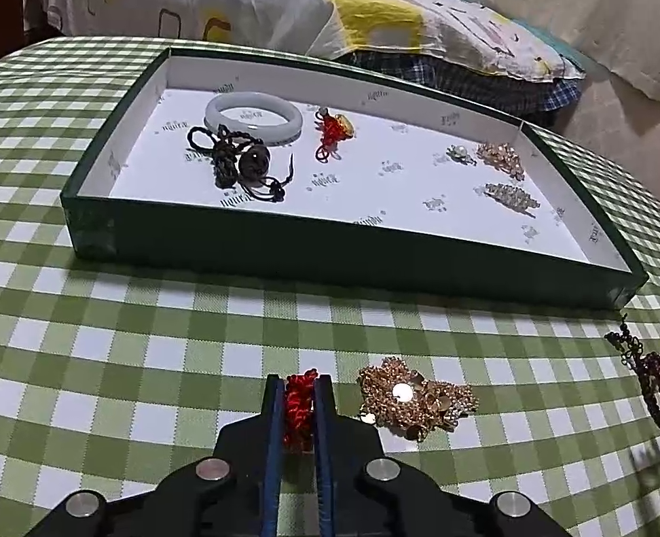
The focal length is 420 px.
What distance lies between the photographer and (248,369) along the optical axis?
14.7cm

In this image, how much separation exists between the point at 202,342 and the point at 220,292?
26mm

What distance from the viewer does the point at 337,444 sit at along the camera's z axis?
8.4cm

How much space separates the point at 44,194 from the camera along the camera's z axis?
183 millimetres

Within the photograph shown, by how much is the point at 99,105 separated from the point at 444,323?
0.28 metres

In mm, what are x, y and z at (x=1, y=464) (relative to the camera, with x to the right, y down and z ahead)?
(-105, 62, 92)

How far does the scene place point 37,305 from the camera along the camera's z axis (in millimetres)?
138

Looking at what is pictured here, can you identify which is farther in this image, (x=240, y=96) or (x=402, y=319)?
(x=240, y=96)

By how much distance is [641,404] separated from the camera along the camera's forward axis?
0.605ft

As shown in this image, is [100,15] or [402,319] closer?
[402,319]

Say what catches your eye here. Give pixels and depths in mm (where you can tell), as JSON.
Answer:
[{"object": "red knotted charm", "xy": [300, 408], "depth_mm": 116}, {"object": "pale bangle", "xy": [256, 115]}, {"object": "green tray", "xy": [300, 262], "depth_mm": 175}, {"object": "gold brooch", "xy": [415, 401], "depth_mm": 151}]

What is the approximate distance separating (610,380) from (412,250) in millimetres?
143

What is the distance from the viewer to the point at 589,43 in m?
1.24

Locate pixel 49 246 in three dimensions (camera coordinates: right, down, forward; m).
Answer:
(-0.127, -0.011, 0.161)

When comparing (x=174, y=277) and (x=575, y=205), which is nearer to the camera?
(x=174, y=277)

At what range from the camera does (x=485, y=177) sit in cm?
31.4

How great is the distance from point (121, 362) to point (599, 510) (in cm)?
20.8

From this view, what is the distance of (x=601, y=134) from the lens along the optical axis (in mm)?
1421
